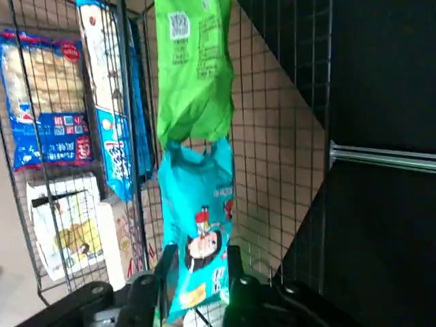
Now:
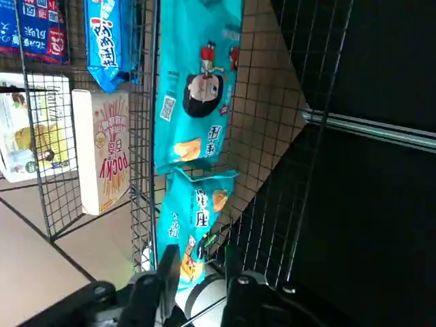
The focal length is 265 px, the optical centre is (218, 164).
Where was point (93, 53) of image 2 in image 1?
[110, 170]
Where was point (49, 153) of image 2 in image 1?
[85, 247]
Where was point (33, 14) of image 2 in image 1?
[63, 133]
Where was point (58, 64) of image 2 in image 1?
[87, 164]
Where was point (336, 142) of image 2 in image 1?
[369, 178]
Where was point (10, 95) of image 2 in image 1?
[48, 204]
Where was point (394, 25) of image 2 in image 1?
[404, 65]
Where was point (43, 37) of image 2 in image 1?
[72, 147]
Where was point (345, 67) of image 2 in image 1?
[363, 106]
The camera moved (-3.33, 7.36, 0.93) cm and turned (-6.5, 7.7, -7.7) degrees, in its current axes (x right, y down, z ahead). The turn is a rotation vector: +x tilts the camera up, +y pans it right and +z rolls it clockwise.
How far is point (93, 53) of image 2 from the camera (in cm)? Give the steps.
Match in image 1: (110, 170)
Lens distortion: small
Corrected for the turn = (110, 170) rotated by (6.5, -7.7, 7.7) degrees = (67, 121)
Parallax in y = 121 - 53 = 68 px
Pixels from centre = 121 - 164 = -43 px
Depth = (focal length × move down - pixels from centre × move ahead) / parallax = (265 × 7.36 - (-43) × 0.93) / 68 = (1950.4 - (-39.99)) / 68 = 1990.39 / 68 = 29.3 cm
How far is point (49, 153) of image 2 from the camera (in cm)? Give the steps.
Match in image 1: (85, 247)
Lens distortion: small
Corrected for the turn = (85, 247) rotated by (6.5, -7.7, 7.7) degrees = (32, 199)
Parallax in y = 199 - 153 = 46 px
Pixels from centre = 199 - 164 = 35 px
Depth = (focal length × move down - pixels from centre × move ahead) / parallax = (265 × 7.36 - 35 × 0.93) / 46 = (1950.4 - 32.55) / 46 = 1917.85 / 46 = 41.7 cm
